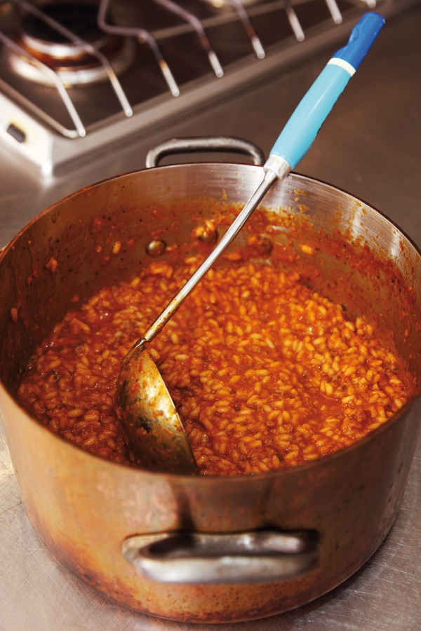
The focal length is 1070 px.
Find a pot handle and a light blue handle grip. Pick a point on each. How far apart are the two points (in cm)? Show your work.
Pot handle: at (222, 557), depth ≈ 52.8 cm
Light blue handle grip: at (326, 91), depth ≈ 66.1 cm
Difference across the image ≈ 26.5 cm
Depth difference = 66.1 − 52.8 = 13.3 cm
Straight-line distance = √(difference across the image² + depth difference²) = √(26.5² + 13.3²) = 29.7 cm
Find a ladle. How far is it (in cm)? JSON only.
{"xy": [285, 156], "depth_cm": 66.4}
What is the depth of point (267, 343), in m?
0.763
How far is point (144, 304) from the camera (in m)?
0.792
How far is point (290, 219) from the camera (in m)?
0.777
